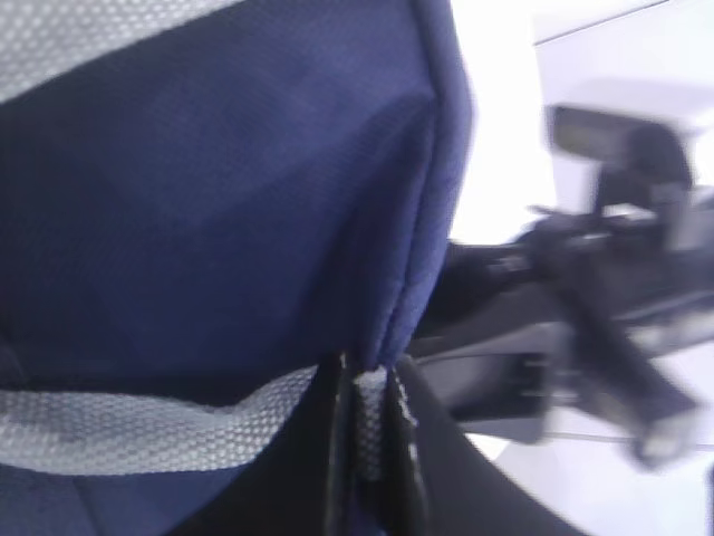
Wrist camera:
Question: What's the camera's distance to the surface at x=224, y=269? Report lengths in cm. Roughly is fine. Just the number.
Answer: 12

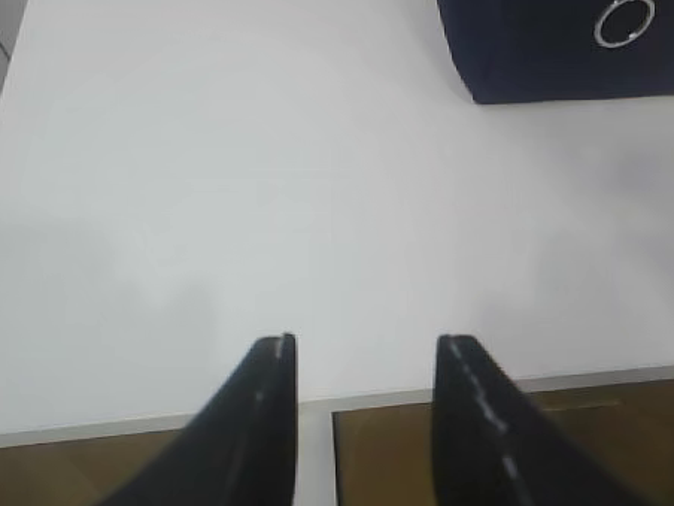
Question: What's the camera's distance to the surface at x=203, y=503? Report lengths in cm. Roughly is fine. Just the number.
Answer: 7

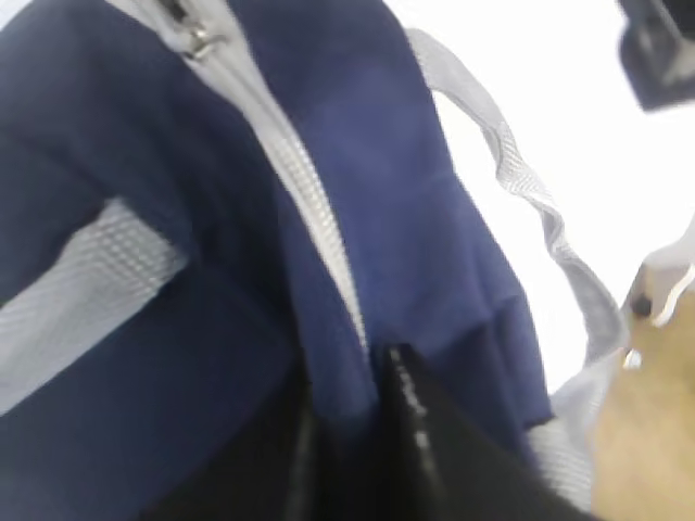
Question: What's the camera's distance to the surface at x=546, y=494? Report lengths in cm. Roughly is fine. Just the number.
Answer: 7

